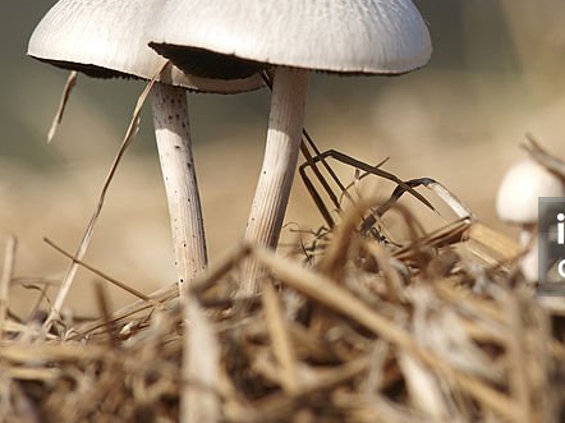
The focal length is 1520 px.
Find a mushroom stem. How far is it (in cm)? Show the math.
Position in the image: (279, 160)
Edges: (252, 290), (297, 68)
Size in the image = sqrt((297 - 252)^2 + (290 - 68)^2) = 227 px
True size: about 5.3 cm
Depth = focal length * true size / size in the image = 1520 * 5.3 / 227 = 35.5 cm
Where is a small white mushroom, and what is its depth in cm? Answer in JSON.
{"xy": [289, 37], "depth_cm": 31.0}
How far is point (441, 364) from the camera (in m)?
0.265
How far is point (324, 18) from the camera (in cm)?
31.5
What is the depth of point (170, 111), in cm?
37.1
